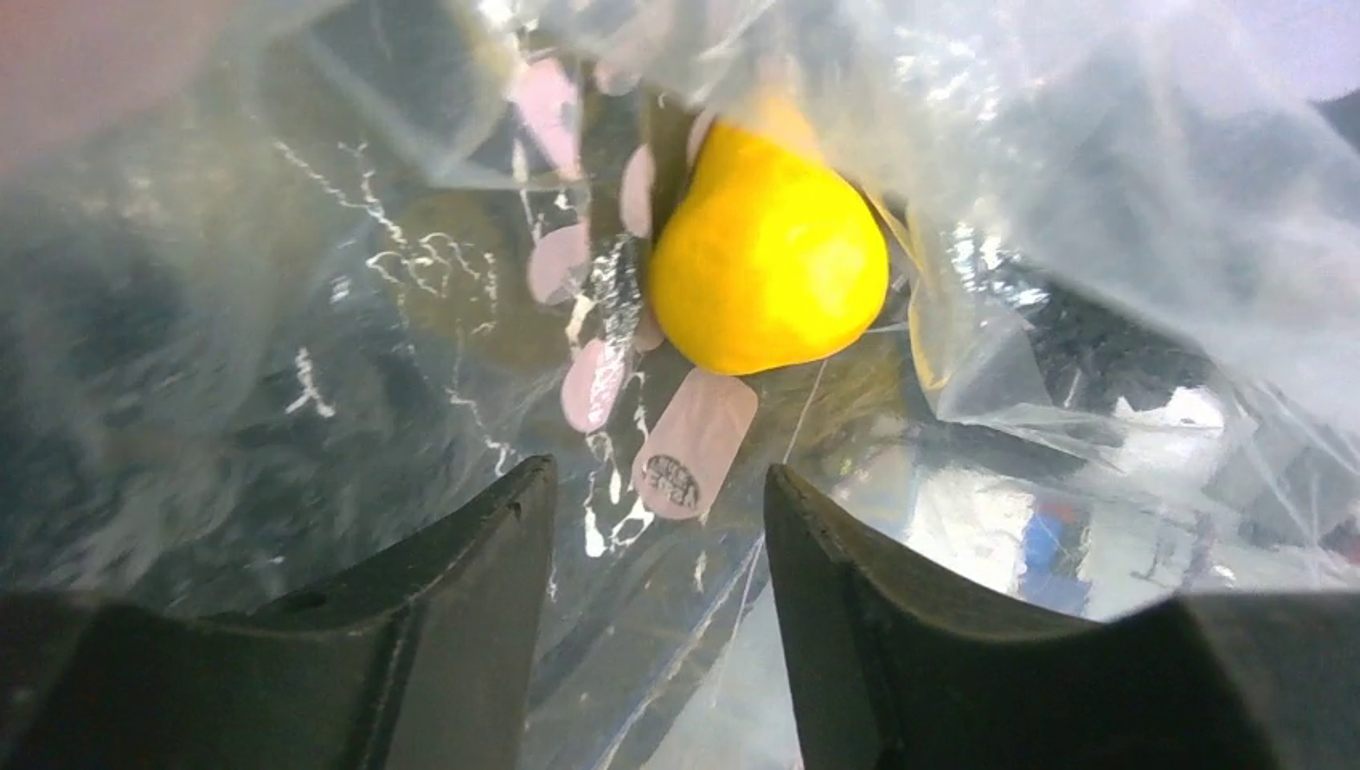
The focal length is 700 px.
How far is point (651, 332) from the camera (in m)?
0.235
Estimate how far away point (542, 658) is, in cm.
24.4
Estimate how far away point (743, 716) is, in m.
0.494
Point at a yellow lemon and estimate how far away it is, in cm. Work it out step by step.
Position in the image: (767, 268)
Edges: (659, 325), (848, 184)
Size in pixels = √((848 − 659)² + (325 − 184)²) = 236 px
Real size ≈ 6.7 cm
Distance from the camera = focal length × real size / size in pixels = 700 × 6.7 / 236 = 19.9 cm
